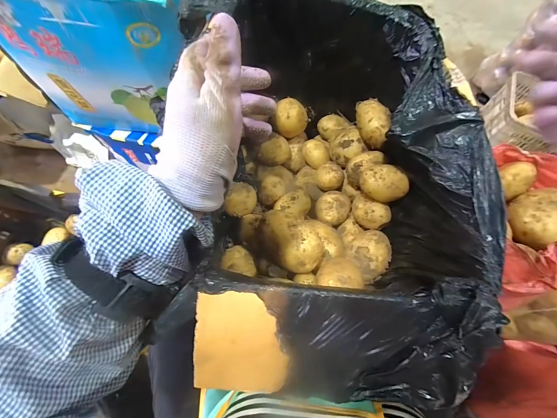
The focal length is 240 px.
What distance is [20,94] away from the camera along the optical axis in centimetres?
78.3

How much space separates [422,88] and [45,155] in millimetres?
1375

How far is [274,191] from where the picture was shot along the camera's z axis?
1.765 ft

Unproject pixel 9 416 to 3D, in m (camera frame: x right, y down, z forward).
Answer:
(-0.171, 0.132, 0.154)

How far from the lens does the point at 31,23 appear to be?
17.07 inches

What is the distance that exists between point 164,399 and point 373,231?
0.469m

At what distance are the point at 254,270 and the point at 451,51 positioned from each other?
1754 mm

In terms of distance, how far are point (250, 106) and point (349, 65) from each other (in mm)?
352

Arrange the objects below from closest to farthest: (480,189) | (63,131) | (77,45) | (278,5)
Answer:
(480,189), (278,5), (77,45), (63,131)

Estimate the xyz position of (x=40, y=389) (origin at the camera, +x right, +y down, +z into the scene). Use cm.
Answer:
(-16.1, 12.2, 16.4)

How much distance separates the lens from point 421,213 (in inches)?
15.45

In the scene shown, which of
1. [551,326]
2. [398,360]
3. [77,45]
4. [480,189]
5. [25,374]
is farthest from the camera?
[551,326]

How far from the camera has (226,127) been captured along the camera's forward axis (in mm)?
174

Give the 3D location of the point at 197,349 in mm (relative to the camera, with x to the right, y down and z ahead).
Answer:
(-73, 127, 218)

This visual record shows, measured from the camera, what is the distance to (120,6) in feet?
1.246

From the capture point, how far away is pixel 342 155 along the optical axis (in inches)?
20.88

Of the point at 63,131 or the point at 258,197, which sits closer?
the point at 258,197

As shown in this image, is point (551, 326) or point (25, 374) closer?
point (25, 374)

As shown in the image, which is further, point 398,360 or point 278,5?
point 278,5

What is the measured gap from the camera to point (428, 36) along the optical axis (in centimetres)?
40.2

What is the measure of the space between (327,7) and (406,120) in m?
0.236

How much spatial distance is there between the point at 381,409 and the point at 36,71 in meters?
0.927

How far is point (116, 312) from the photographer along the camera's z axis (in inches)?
7.09
